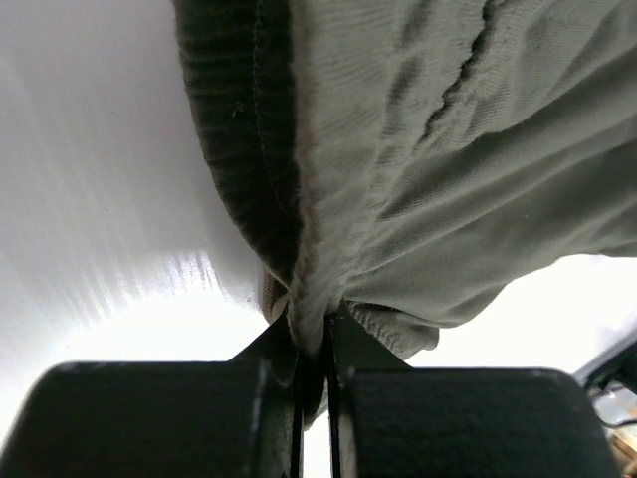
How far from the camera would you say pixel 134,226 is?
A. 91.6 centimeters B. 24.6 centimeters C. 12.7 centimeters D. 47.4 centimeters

C

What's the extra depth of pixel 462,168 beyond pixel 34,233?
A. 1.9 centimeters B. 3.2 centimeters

B

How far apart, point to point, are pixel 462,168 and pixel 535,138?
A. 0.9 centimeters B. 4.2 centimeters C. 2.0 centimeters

B

